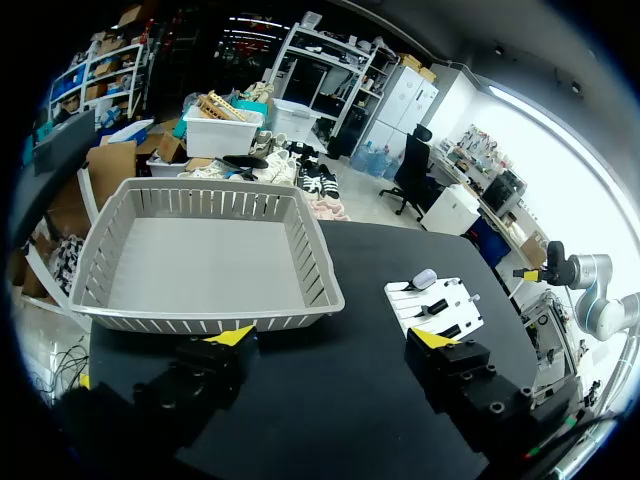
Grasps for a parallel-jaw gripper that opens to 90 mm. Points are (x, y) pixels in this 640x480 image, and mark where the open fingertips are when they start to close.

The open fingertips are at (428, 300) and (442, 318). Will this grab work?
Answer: Yes

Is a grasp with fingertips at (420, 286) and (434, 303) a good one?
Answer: No

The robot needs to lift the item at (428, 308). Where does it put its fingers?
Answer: [[420, 299], [435, 327]]

